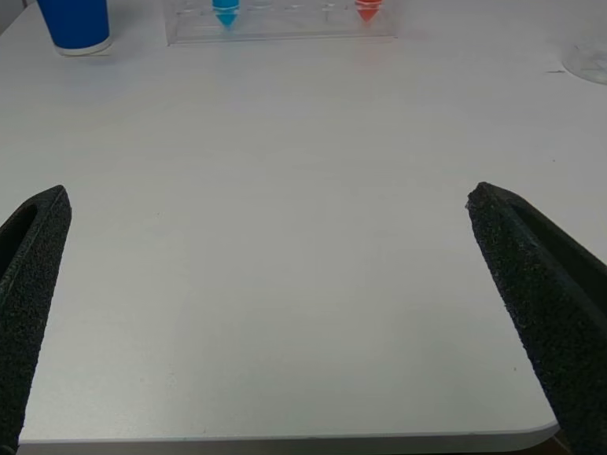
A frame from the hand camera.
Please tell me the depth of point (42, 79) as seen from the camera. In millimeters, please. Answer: 447mm
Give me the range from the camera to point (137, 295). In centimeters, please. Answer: 26.1cm
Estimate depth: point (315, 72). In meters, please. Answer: 0.461m
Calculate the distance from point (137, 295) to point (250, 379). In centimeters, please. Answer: 7.8cm
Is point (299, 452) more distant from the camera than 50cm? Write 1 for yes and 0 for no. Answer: 0
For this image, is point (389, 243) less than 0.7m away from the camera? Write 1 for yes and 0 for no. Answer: 1
